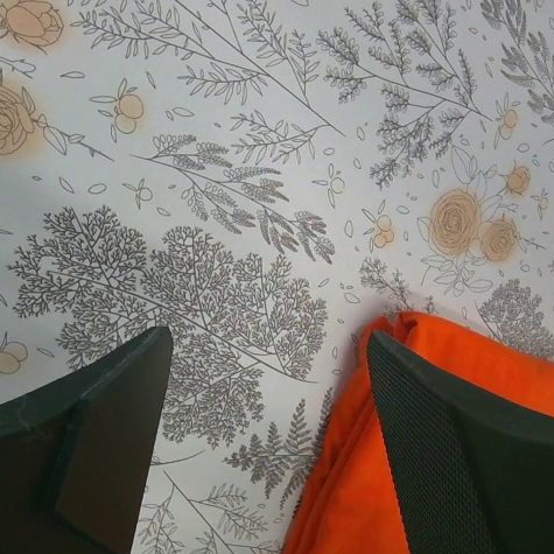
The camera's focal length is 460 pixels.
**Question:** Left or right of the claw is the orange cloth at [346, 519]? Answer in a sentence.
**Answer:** The orange cloth at [346, 519] is positioned to the gripper's right.

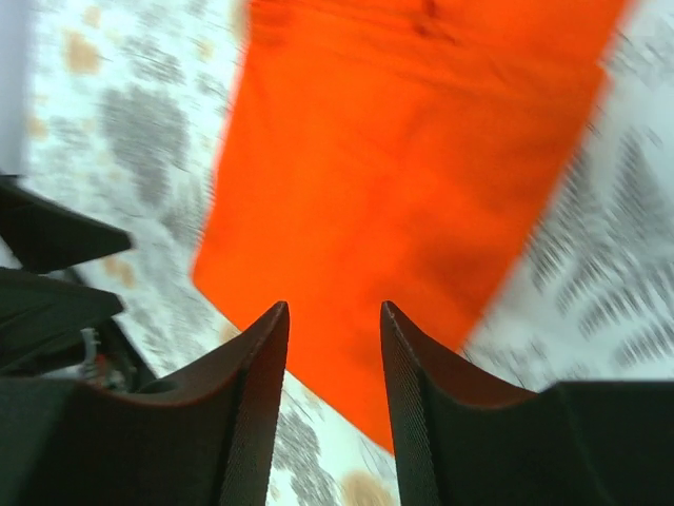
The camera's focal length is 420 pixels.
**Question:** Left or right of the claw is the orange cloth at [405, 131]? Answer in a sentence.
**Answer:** The orange cloth at [405, 131] is positioned to the gripper's right.

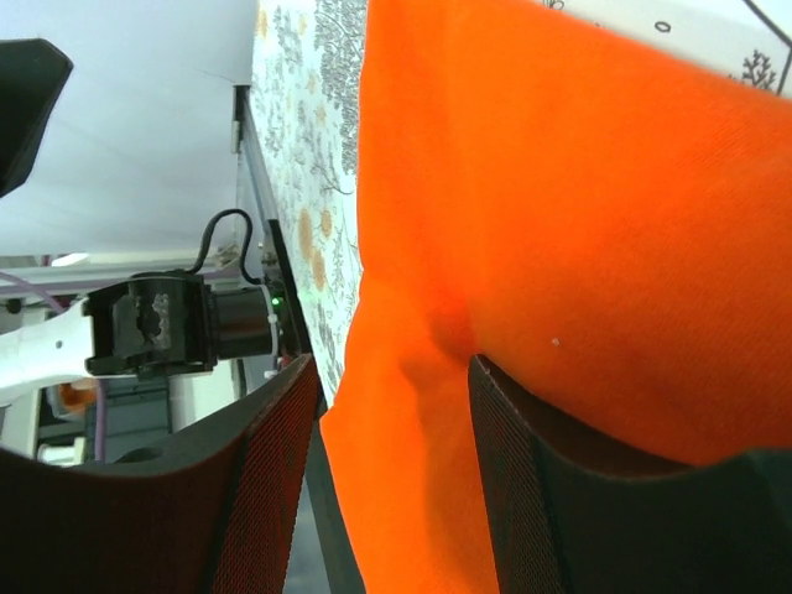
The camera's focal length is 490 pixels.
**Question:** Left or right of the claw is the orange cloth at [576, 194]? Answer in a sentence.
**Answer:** The orange cloth at [576, 194] is positioned to the gripper's right.

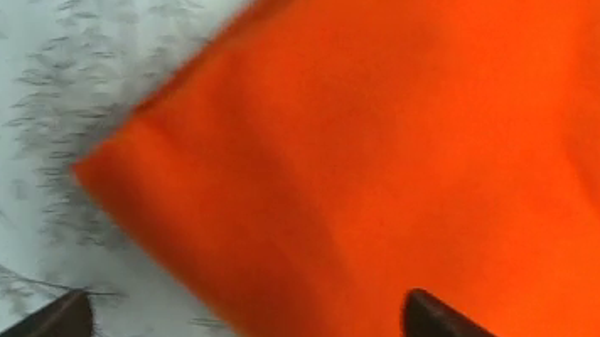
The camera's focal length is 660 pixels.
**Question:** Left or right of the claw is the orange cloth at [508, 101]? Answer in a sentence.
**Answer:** The orange cloth at [508, 101] is positioned to the gripper's right.

